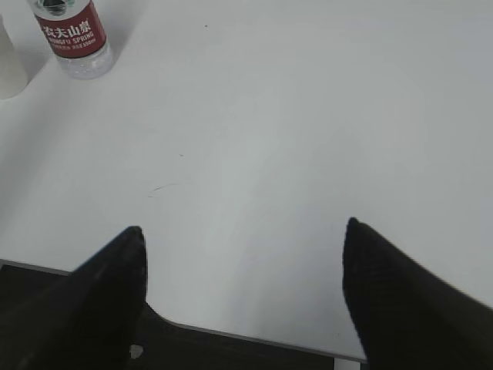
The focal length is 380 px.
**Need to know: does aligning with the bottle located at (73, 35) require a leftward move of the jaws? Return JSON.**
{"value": true}

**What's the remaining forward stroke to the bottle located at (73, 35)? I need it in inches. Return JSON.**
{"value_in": 13.6}

